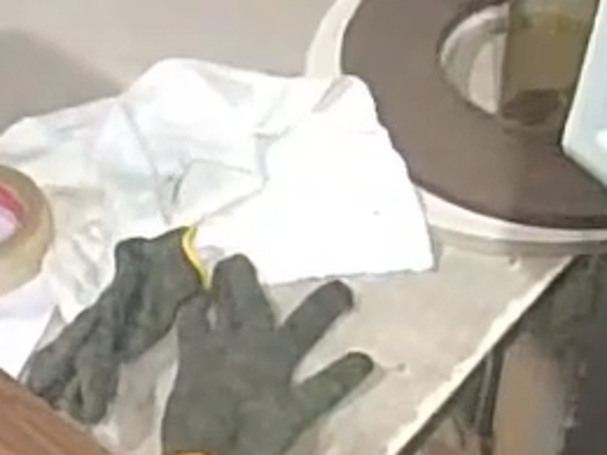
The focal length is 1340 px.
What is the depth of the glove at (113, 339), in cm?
94.6
